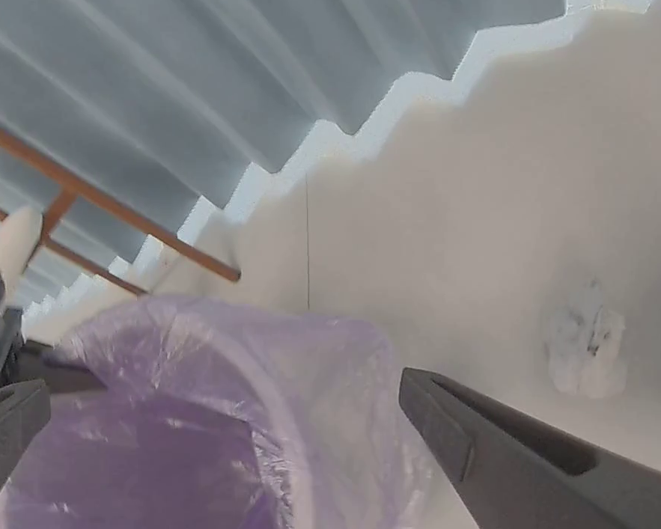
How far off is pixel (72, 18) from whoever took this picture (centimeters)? 52.8 centimeters from the camera.
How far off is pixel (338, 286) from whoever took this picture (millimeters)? 658 millimeters from the camera.
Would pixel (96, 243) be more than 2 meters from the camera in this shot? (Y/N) N.
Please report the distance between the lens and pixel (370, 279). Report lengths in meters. Roughly 0.630 meters.
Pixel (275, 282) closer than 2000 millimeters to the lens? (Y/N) Y.
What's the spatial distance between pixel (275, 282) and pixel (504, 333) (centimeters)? My estimate is 41.7 centimeters.
